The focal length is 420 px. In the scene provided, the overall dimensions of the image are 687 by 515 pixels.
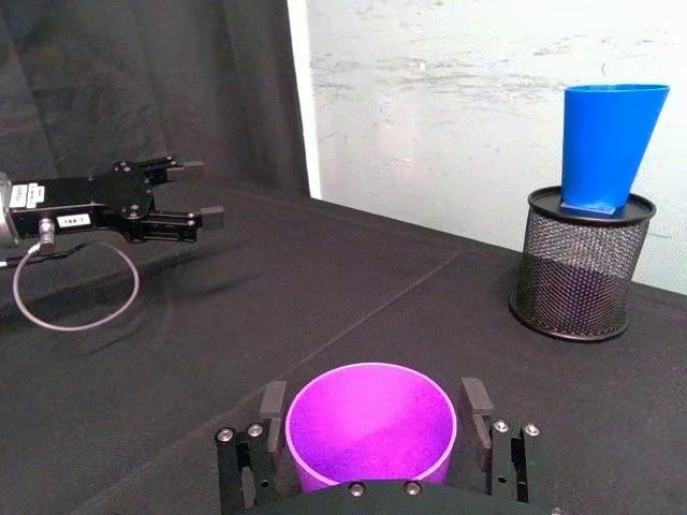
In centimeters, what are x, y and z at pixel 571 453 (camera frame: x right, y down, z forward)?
(12.6, 10.8, 23.1)

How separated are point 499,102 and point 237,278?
52.5cm

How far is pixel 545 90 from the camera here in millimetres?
636

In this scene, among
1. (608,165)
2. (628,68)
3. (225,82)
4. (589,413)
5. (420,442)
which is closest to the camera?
(420,442)

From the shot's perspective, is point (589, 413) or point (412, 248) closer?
point (589, 413)

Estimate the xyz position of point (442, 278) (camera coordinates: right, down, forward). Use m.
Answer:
(0.100, 0.020, 0.421)

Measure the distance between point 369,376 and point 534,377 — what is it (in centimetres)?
17.8

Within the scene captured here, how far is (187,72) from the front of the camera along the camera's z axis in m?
0.809

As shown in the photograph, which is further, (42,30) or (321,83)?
(321,83)

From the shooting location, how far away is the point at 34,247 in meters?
0.305

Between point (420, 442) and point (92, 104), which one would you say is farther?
point (92, 104)

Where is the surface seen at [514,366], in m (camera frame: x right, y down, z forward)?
(0.122, 0.077, 0.299)

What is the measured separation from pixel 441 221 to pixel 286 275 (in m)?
0.503

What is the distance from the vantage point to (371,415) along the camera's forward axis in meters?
0.164

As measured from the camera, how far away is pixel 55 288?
0.447 m

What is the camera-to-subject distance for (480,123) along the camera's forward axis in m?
0.733

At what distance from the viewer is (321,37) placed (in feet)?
3.079

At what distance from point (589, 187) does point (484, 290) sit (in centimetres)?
13.2

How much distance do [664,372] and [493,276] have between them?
163 mm

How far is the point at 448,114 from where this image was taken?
77.2cm

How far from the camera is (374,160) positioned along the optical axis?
948 mm

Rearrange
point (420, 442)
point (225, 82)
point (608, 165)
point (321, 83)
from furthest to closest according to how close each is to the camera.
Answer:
point (321, 83)
point (225, 82)
point (608, 165)
point (420, 442)

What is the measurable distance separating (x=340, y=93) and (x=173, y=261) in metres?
0.622
